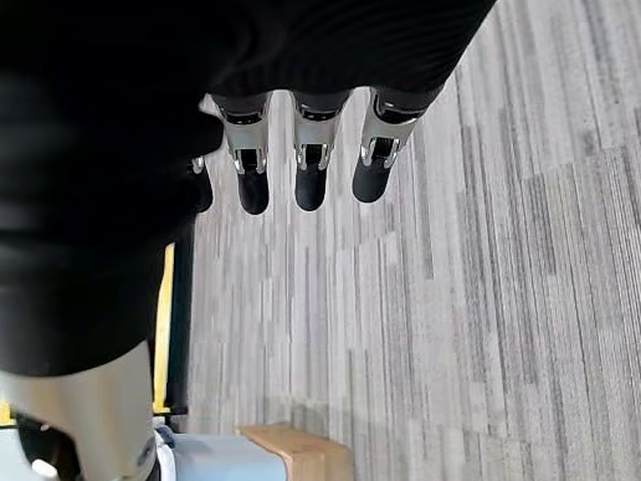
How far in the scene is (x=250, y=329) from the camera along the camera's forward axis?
1.24m

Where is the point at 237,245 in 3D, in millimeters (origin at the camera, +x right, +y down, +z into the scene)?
(-292, 18, 1360)

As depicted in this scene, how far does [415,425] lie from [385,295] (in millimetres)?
251

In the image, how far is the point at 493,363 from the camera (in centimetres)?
63.0

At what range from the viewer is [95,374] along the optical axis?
5.7 cm

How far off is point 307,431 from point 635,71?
3.012 feet

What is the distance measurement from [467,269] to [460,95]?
1.018 ft

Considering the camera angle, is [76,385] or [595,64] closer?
[76,385]

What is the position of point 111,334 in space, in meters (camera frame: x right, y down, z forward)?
(-0.032, 0.014, 0.057)

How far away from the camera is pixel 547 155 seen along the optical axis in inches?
23.98

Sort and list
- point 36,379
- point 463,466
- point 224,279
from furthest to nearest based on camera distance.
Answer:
1. point 224,279
2. point 463,466
3. point 36,379

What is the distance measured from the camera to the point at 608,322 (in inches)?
20.69

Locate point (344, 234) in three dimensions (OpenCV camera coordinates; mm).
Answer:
(56, -14, 941)

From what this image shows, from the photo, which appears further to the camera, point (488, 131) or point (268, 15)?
point (488, 131)

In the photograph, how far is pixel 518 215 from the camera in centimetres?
63.2

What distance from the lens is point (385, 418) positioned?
0.78 metres

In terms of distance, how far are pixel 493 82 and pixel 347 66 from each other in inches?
27.70

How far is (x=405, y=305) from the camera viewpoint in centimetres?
77.8

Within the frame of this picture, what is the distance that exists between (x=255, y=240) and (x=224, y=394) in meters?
0.56

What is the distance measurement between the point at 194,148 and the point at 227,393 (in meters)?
1.40

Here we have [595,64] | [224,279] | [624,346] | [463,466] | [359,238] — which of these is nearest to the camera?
[624,346]

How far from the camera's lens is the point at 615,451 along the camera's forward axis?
1.639 feet
